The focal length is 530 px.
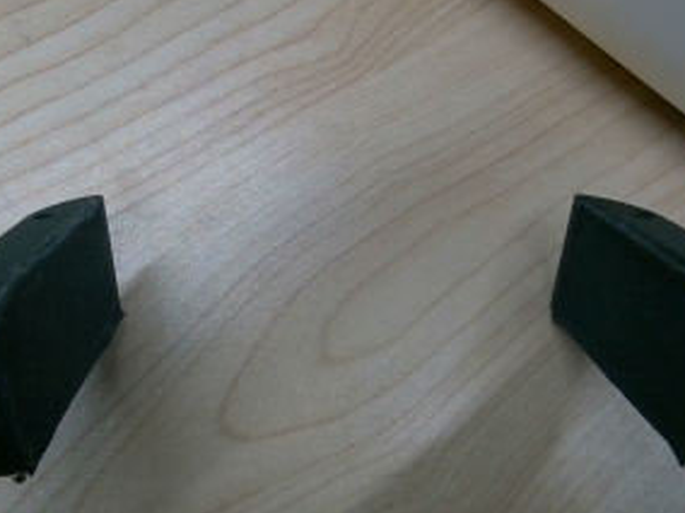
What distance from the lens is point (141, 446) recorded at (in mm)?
97

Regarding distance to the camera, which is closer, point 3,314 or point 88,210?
point 3,314

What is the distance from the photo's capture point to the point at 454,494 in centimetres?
9.9

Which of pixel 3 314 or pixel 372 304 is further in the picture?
pixel 372 304

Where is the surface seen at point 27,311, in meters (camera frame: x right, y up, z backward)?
(-0.042, -0.007, -0.067)

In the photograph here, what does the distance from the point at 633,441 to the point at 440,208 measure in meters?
0.06

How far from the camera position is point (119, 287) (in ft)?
0.35

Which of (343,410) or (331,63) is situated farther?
(331,63)

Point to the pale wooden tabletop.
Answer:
(278, 136)

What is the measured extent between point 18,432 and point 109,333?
37 millimetres

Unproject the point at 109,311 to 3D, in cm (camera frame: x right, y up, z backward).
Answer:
(-4.5, -1.1, -9.8)

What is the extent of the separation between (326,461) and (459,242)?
0.177 feet

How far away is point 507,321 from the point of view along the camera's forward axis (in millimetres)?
112

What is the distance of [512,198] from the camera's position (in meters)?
0.12

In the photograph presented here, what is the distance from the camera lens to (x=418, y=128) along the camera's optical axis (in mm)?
128

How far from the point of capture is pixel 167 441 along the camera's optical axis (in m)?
0.10

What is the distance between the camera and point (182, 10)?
135mm

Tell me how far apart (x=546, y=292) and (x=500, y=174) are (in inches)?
1.16
